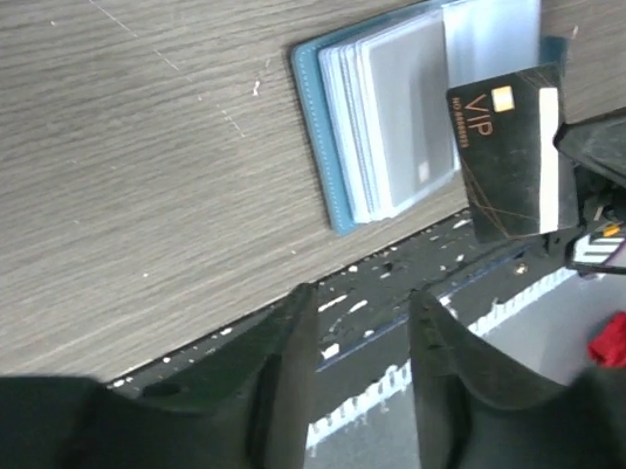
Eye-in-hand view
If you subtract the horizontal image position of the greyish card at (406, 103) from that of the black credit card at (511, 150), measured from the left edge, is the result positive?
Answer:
Yes.
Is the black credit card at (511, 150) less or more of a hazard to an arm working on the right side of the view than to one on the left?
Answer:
More.
